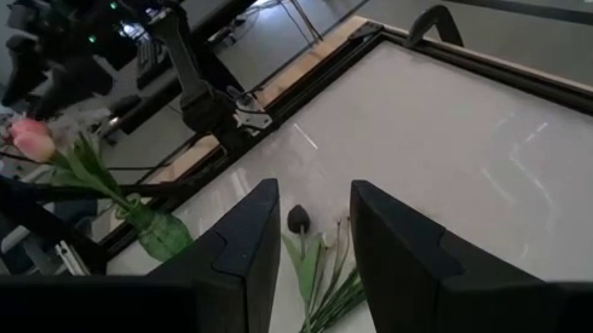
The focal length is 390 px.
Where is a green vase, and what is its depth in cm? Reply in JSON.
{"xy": [162, 230], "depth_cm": 63.1}
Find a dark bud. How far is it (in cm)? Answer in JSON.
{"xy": [297, 216], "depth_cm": 55.2}
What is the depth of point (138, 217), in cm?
61.4
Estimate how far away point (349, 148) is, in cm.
63.3
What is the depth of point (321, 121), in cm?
72.9
